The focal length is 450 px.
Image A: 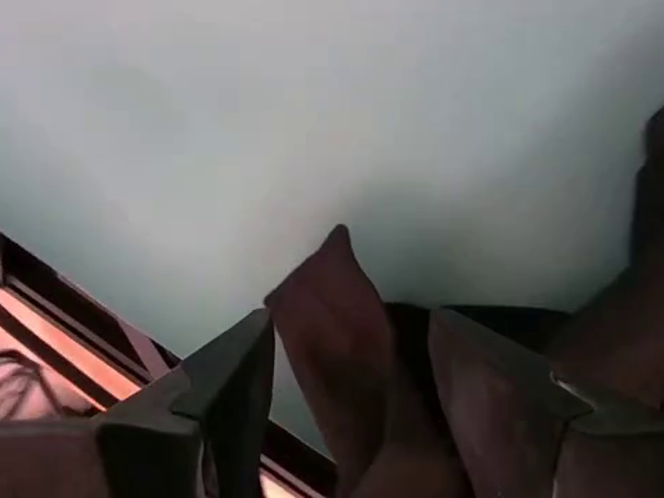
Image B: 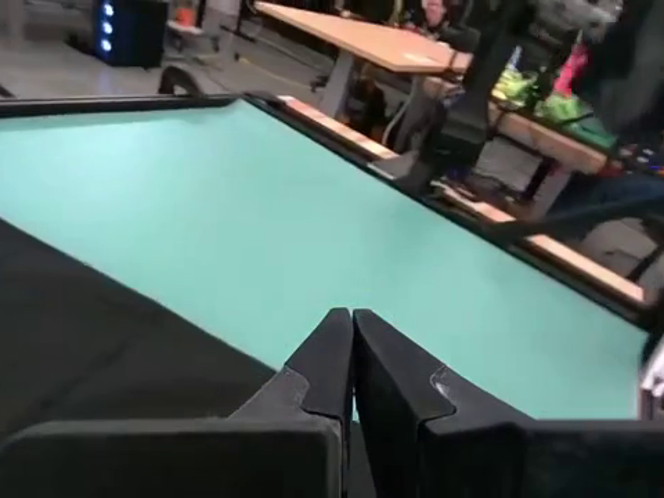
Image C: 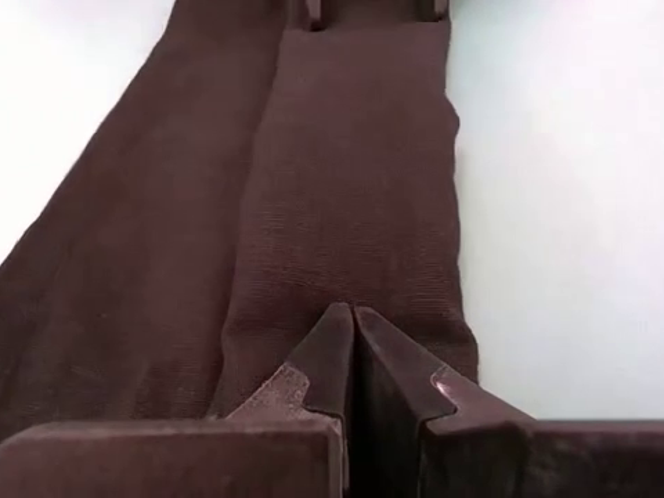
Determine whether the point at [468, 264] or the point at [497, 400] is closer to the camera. the point at [497, 400]
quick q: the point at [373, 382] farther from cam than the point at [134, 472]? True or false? true
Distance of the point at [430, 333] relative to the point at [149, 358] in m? 0.091 metres
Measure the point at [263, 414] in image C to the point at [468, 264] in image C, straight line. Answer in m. 0.119 metres
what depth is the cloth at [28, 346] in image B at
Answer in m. 0.287 metres
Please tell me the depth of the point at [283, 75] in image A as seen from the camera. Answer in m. 0.146 metres
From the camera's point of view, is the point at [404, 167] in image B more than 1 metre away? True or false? false
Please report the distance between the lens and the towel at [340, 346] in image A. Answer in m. 0.161 metres
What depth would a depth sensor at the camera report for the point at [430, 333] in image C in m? 0.129 metres
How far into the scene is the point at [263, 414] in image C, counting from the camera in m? 0.060 metres
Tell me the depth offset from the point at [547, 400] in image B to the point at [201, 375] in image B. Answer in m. -0.128 metres
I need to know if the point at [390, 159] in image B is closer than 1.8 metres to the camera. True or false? true
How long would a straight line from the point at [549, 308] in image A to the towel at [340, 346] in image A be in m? 0.073 metres
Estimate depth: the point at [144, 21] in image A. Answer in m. 0.154 metres
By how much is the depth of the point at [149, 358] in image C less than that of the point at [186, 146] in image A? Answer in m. 0.032 metres
